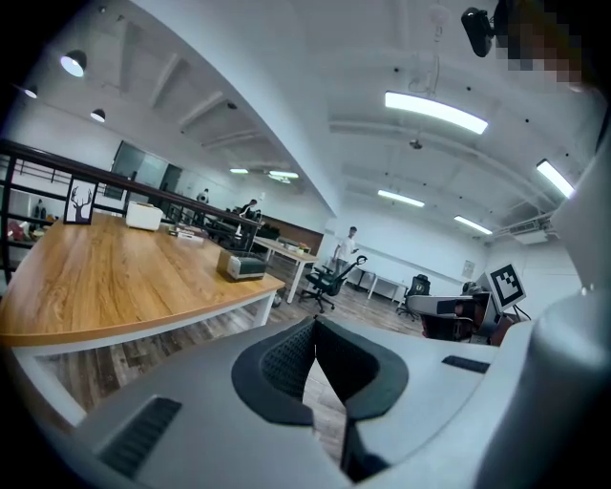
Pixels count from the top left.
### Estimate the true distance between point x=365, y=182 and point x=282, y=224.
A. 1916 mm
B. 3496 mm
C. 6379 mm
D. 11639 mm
B. 3496 mm

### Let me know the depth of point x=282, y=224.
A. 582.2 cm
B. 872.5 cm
A. 582.2 cm

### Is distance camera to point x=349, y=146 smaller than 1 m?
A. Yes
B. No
B. No

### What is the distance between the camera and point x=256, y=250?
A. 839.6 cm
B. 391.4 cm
B. 391.4 cm

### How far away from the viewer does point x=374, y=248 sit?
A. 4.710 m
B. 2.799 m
A. 4.710 m

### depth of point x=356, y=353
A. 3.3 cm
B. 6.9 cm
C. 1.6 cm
B. 6.9 cm

